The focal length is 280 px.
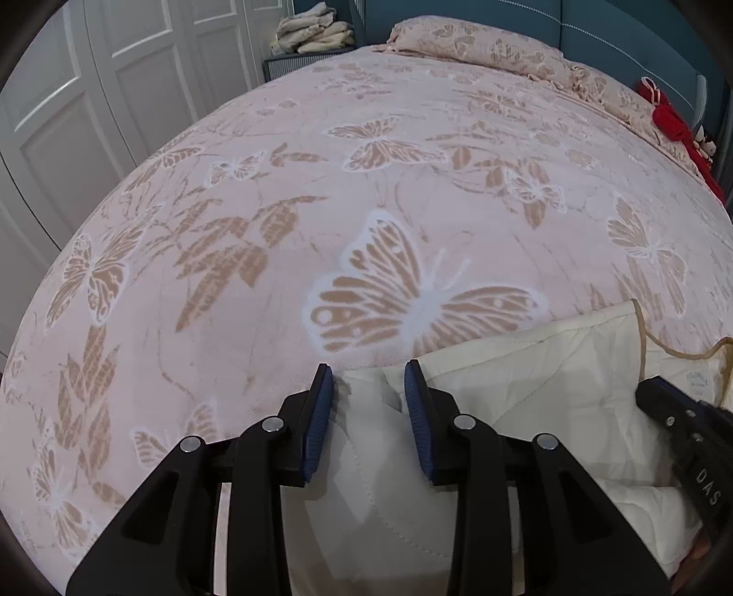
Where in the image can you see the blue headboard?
[619, 32]

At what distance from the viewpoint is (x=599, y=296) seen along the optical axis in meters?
0.149

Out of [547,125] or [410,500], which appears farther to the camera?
[547,125]

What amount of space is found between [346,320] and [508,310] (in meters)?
0.091

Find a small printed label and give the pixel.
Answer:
(697,382)

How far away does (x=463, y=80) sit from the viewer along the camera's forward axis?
1.507ft

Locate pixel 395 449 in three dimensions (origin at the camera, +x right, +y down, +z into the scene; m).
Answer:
(0.012, 0.064, 0.107)

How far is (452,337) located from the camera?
0.139m

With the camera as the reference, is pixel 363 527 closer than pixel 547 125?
Yes

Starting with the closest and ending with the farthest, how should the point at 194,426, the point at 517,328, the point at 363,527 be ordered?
the point at 363,527 < the point at 194,426 < the point at 517,328

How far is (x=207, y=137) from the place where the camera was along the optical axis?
0.295m

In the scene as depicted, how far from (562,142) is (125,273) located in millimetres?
536

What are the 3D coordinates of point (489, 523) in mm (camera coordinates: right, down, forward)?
(26, 47, 41)

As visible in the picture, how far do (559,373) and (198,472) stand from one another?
6.29 inches

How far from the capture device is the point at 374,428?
0.113 metres

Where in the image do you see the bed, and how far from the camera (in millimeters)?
(412, 192), 205 millimeters

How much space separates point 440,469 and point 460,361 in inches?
2.69

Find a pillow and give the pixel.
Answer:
(481, 41)

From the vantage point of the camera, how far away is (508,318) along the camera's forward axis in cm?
14.3

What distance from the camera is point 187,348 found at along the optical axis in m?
0.134

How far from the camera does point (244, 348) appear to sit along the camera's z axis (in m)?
0.135
